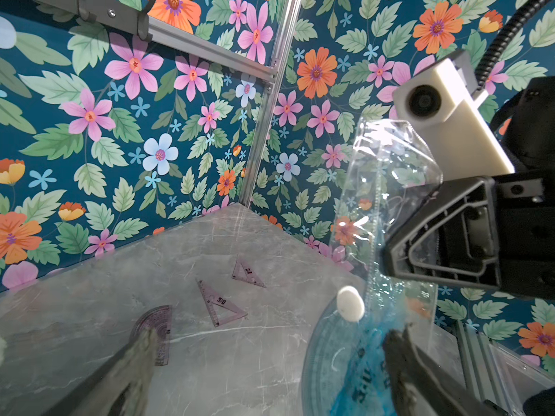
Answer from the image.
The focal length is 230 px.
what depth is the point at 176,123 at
0.515 m
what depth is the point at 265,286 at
0.537 m
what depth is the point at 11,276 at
0.370 m
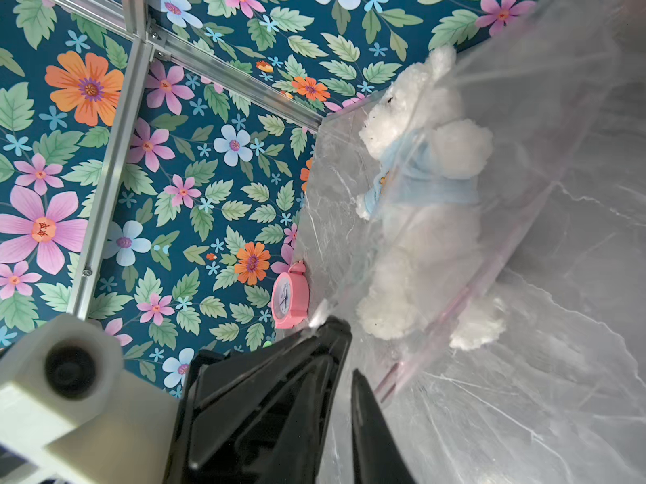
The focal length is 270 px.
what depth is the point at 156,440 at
0.132 m
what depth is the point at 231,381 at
0.132 m
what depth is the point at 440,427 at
0.307 m
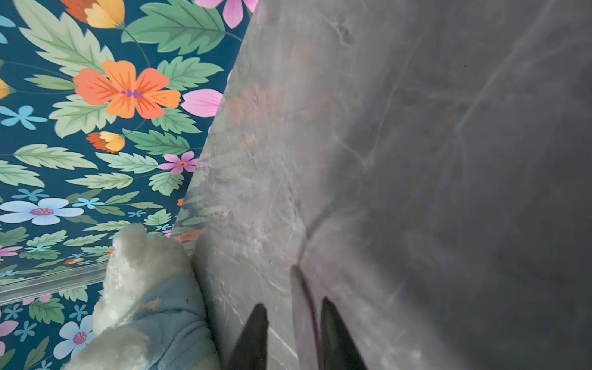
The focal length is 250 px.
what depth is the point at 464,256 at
0.083 m
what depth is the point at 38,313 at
0.569 m
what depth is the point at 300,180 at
0.148 m
